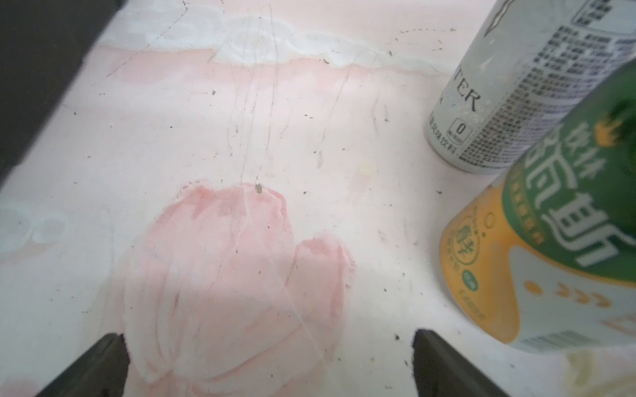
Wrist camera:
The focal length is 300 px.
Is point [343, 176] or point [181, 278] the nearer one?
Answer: Point [181, 278].
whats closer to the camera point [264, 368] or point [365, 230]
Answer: Point [264, 368].
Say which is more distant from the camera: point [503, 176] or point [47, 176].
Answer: Point [47, 176].
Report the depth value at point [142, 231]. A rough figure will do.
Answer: 15 centimetres.
